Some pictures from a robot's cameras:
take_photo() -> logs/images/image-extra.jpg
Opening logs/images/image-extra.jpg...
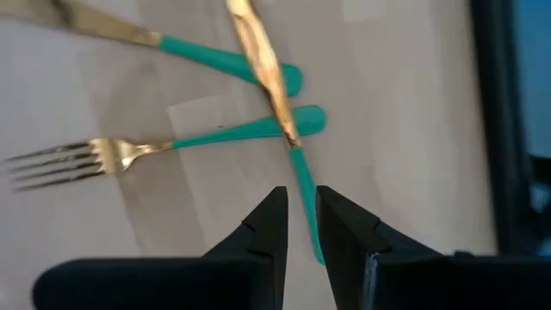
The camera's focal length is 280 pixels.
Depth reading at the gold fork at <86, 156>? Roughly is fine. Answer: It's about 19 cm away.
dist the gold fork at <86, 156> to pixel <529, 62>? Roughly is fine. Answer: They're about 33 cm apart.
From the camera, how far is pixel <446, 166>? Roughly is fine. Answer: Depth: 23 cm.
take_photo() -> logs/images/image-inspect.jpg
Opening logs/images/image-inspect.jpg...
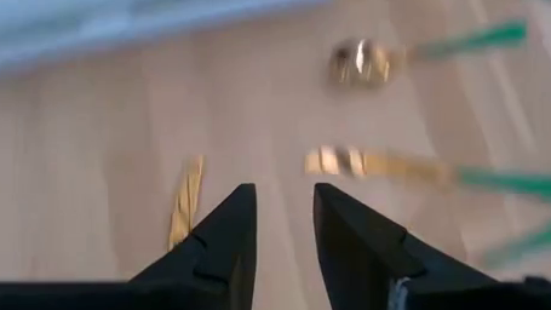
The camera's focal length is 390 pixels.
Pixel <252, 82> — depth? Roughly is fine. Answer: I'd say 35 cm.
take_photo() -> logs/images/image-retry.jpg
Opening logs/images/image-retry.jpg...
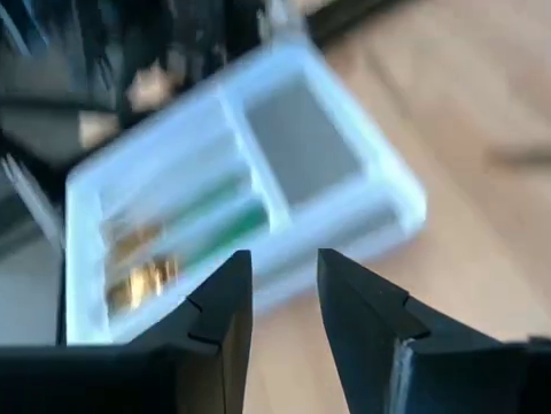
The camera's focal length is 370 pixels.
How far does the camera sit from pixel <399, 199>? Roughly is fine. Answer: It's roughly 34 cm from the lens.
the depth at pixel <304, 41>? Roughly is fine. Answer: Roughly 47 cm from the viewpoint.
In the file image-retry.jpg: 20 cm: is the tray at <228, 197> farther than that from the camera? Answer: yes
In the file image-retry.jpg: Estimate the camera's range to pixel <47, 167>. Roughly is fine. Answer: Roughly 55 cm from the viewpoint.
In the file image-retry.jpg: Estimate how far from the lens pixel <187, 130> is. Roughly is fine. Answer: Around 50 cm.
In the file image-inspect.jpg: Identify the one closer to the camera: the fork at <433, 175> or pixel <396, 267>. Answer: Looks like pixel <396, 267>.
